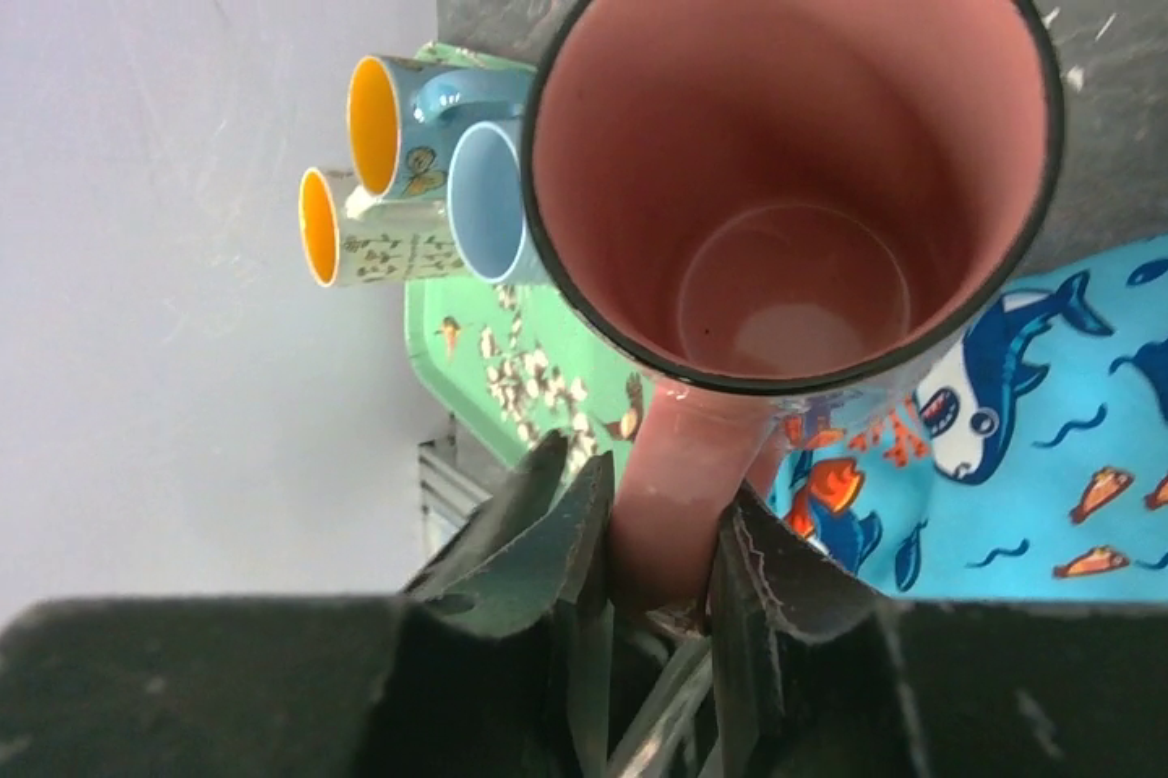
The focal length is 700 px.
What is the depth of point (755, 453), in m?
0.119
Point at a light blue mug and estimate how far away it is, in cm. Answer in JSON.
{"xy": [495, 247], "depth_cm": 43.2}
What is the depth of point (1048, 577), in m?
0.248
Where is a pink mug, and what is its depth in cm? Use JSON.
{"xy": [792, 153], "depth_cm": 15.0}
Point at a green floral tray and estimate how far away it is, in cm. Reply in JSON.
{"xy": [515, 365], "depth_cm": 57.3}
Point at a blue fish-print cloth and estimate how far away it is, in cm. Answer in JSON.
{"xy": [1136, 414], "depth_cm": 21.5}
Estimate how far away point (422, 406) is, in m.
0.751
